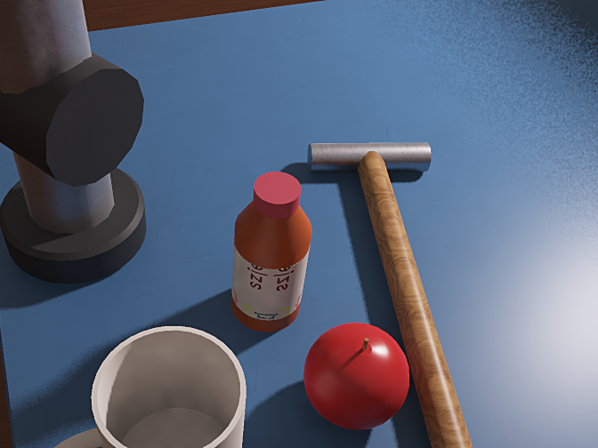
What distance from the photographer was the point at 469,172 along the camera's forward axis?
0.65 metres

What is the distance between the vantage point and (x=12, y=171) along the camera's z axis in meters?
0.59

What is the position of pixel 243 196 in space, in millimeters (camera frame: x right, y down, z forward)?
(-49, -24, 596)

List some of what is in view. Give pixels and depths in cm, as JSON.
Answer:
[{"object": "hammer", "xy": [402, 275], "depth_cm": 51.8}, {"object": "bottle", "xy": [270, 254], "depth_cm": 43.7}]

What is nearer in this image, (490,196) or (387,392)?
(387,392)

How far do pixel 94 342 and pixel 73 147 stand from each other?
0.475ft

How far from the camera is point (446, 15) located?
852 mm

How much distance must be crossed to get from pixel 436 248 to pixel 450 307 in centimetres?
6.1

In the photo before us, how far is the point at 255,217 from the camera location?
1.426 ft

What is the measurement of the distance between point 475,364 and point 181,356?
22.2cm

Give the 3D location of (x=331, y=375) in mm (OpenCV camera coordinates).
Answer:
(20, 93, 417)

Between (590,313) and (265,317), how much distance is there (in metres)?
0.26

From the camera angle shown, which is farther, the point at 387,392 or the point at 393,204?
the point at 393,204

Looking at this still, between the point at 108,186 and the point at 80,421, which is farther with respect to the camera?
the point at 108,186

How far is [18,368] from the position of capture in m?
0.46

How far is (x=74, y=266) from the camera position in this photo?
0.49 m

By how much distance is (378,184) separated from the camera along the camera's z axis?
586mm

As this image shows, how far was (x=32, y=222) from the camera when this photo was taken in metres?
0.50
